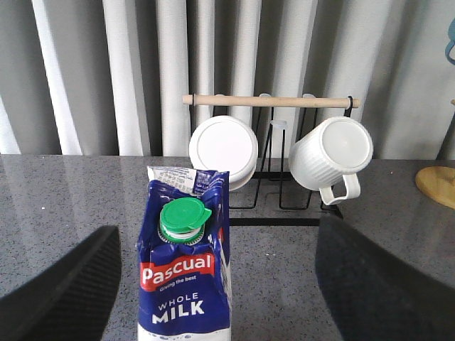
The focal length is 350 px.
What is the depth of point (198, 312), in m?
0.244
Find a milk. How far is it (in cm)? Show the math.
Position in the image: (186, 278)
Edges: (138, 253), (229, 253)
Span in the image = 229 − 138 = 91 px
True span ≈ 6.1 cm
Distance = focal length × true span ÷ span in the image = 350 × 6.1 ÷ 91 = 23.5 cm
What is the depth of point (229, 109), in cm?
59.5
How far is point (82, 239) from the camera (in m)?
0.474
